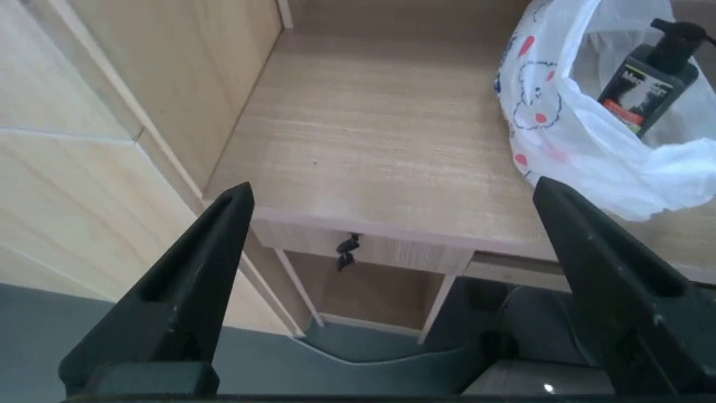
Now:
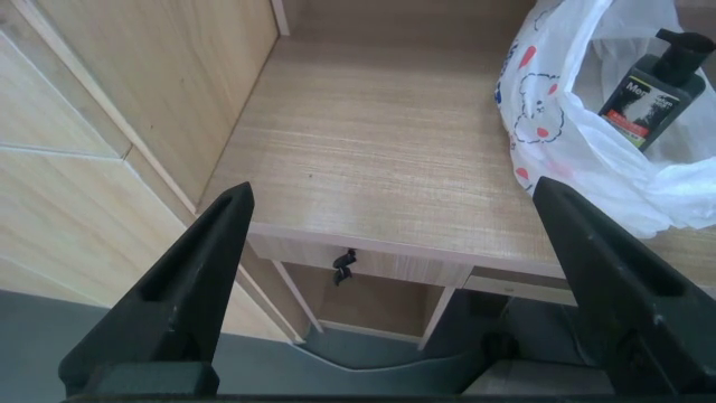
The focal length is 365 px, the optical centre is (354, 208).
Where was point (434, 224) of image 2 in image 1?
[436, 209]
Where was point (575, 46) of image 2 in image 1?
[572, 33]
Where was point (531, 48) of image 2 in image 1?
[530, 38]
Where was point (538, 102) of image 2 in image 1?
[536, 89]
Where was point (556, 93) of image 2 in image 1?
[554, 79]
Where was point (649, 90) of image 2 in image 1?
[644, 78]
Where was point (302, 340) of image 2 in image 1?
[303, 334]
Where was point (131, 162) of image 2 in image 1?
[142, 146]
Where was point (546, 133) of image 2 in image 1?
[544, 119]
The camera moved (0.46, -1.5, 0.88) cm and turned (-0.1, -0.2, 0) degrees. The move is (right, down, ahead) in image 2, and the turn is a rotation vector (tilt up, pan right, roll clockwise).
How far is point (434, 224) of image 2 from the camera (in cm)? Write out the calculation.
In image 1: (436, 209)
Lens distortion: small
Without the rotation = (436, 209) rotated by (0.1, 0.2, 0) degrees = (437, 208)
Disparity in y = 208 - 224 = -16 px
Pixels from centre = 208 - 208 = 0 px
Depth = (focal length · move down - pixels from centre · move ahead) / disparity = (365 · (-1.5) - 0 · 0.88) / (-16) = (-547.5 - 0) / (-16) = -547.5 / (-16) = 34.2 cm
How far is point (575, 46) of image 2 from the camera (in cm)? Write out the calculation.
In image 1: (572, 33)
Lens distortion: small
Without the rotation = (572, 33) rotated by (0.1, 0.2, 0) degrees = (574, 32)
Disparity in y = 32 - 46 = -14 px
Pixels from centre = 32 - 208 = -176 px
Depth = (focal length · move down - pixels from centre · move ahead) / disparity = (365 · (-1.5) - (-176) · 0.88) / (-14) = (-547.5 - (-154.88)) / (-14) = -392.62 / (-14) = 28.0 cm
